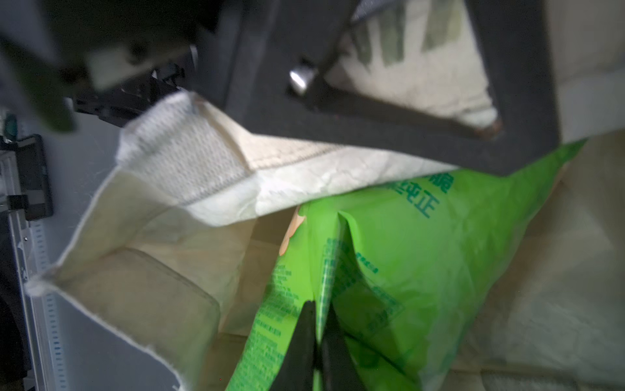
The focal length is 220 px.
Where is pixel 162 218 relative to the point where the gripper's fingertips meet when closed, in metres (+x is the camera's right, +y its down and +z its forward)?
(-0.071, -0.037, 0.009)

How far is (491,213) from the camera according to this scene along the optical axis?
88 millimetres

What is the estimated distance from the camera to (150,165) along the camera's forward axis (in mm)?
80

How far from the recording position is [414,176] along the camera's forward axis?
0.079 meters

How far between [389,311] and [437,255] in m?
0.028

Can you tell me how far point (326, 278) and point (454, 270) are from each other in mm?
52

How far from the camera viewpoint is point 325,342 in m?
0.069

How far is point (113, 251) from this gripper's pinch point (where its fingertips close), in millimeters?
94

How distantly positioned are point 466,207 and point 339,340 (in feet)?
0.220

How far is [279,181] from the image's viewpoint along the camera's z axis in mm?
87

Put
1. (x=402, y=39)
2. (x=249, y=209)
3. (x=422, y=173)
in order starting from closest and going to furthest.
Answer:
(x=402, y=39), (x=422, y=173), (x=249, y=209)

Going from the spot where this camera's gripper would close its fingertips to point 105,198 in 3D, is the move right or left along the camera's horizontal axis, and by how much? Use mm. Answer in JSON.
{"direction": "left", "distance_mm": 81}

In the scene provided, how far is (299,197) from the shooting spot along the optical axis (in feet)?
0.300

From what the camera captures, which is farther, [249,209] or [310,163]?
[249,209]

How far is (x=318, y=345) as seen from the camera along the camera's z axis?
0.071m

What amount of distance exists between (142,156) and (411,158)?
3.69 inches

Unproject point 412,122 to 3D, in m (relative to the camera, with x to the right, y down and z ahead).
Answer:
(0.025, -0.016, 0.057)

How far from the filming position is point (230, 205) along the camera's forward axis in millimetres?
99

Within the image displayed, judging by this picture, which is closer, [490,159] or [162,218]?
[490,159]

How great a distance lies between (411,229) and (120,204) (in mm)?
117

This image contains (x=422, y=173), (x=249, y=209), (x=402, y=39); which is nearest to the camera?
(x=402, y=39)

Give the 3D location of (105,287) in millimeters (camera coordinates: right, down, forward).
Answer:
(-90, 40, 94)

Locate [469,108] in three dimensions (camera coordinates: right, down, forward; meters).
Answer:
(0.039, -0.019, 0.056)

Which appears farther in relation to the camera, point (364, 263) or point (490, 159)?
point (364, 263)

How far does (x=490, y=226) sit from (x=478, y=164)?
0.042 m

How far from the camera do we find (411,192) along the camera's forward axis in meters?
0.086
